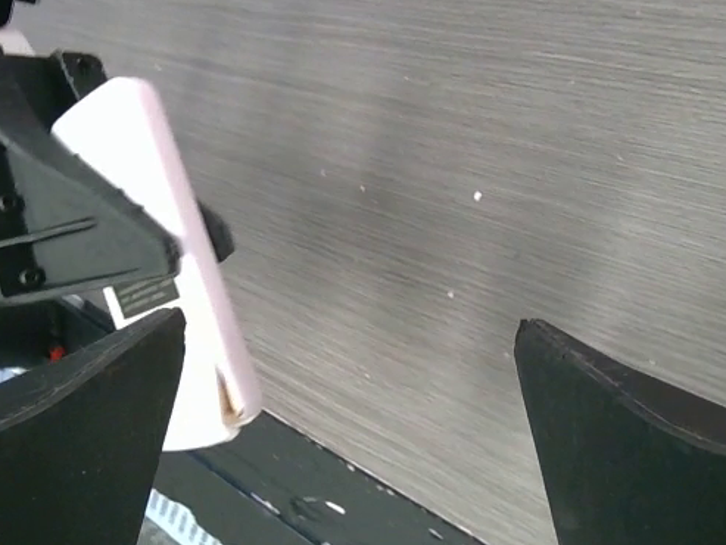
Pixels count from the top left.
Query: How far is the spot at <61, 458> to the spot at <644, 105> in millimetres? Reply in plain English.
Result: The spot at <61, 458> and the spot at <644, 105> sit about 320 millimetres from each other.
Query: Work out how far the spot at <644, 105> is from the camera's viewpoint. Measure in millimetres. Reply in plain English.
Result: Measured from the camera, the spot at <644, 105> is 309 millimetres away.
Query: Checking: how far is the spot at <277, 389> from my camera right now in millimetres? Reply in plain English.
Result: The distance from the camera to the spot at <277, 389> is 411 millimetres.
